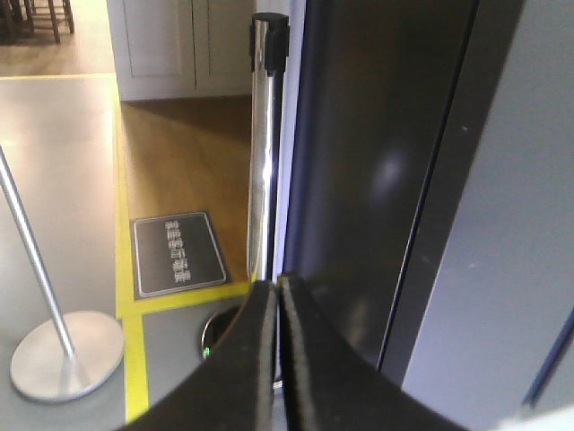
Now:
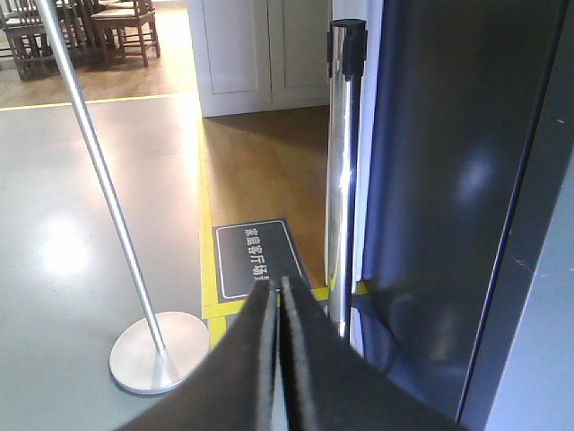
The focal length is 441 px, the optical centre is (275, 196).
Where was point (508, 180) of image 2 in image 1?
[417, 181]
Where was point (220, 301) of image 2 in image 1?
[136, 299]
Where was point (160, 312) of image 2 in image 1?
[69, 312]
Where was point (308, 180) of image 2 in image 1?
[231, 171]
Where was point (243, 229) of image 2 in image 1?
[163, 222]
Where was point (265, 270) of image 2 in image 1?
[185, 265]
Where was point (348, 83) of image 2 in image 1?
[270, 78]
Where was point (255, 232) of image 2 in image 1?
[176, 224]
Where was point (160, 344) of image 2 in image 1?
[68, 347]
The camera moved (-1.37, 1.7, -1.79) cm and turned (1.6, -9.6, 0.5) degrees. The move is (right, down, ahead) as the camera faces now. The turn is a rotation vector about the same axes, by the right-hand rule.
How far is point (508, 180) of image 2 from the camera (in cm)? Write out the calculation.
Match in image 1: (417, 181)
Lens distortion: small
Without the rotation = (417, 181) rotated by (-1.6, 9.6, -0.5) degrees = (504, 191)
Disparity in y = 191 − 180 = 11 px
Pixels from centre = 191 − 196 = -5 px
Depth = (focal length × move down − pixels from centre × move ahead) / disparity = (441 × 1.7 − (-5) × (-1.79)) / 11 = (749.7 − 8.95) / 11 = 740.75 / 11 = 67.3 cm
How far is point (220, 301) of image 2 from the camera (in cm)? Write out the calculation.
Match in image 1: (136, 299)
Lens distortion: small
Without the rotation = (136, 299) rotated by (-1.6, 9.6, -0.5) degrees = (214, 309)
Disparity in y = 309 − 301 = 8 px, too small to triangulate
Estimated depth ≈ 144.5 cm
